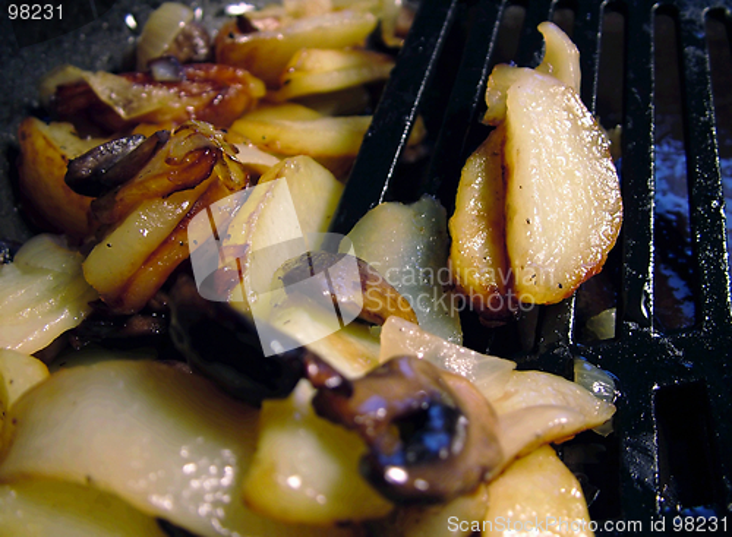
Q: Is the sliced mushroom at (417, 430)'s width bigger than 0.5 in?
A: Yep.
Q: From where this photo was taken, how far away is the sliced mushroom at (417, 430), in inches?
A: 5.5
